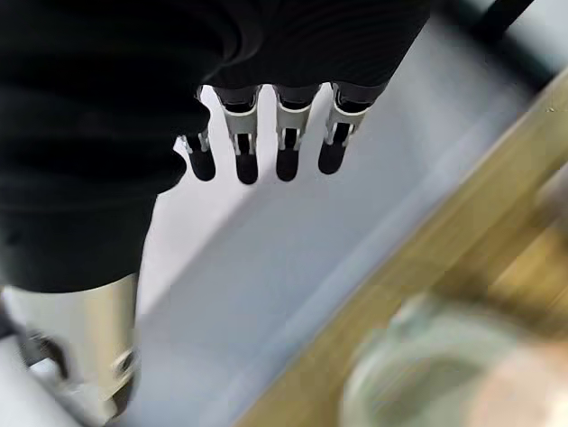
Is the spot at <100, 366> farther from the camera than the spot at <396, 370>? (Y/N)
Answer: N.
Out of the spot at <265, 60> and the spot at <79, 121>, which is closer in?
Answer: spot at <79, 121>
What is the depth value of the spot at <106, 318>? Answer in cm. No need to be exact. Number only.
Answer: 7
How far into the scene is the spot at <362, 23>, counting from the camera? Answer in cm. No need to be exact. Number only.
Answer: 7
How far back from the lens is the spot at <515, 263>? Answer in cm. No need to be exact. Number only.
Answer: 23
